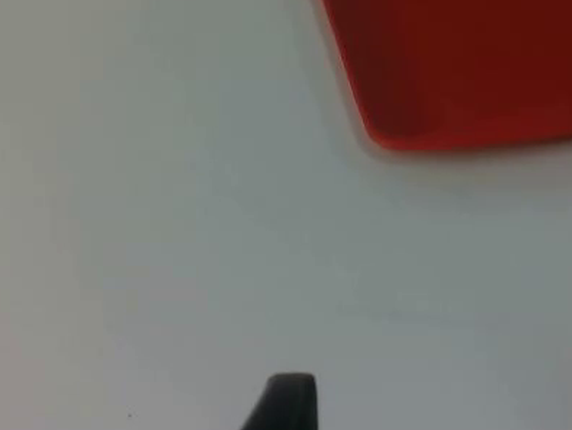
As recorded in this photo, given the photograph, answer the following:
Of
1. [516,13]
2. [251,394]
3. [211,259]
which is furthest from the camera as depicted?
[516,13]

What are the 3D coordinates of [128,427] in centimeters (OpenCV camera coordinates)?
(-7.5, 10.2, 43.8)

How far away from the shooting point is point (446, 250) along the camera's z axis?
47.8cm

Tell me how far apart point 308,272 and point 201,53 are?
7.75 inches

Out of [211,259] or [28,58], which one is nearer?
[211,259]

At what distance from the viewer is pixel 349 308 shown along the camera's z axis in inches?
18.24

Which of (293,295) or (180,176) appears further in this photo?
(180,176)

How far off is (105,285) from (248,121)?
13.8cm

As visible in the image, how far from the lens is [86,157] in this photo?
0.55m

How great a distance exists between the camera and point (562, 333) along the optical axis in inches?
17.32

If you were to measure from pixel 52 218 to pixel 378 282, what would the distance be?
7.62 inches

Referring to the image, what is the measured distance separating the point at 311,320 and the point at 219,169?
121 mm

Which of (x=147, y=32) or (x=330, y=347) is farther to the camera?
(x=147, y=32)

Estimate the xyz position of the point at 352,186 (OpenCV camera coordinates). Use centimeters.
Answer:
(3.8, -1.6, 51.4)

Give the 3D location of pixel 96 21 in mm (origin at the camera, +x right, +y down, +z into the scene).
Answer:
(-132, -136, 633)

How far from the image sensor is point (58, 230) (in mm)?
519

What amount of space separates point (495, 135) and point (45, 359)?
10.78 inches

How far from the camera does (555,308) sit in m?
0.45

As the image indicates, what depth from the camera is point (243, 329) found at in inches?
18.25

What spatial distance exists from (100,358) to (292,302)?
101 mm

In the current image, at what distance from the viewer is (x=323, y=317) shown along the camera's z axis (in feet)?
1.52

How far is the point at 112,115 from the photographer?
57.3cm

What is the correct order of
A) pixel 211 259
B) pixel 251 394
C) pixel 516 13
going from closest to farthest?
1. pixel 251 394
2. pixel 211 259
3. pixel 516 13
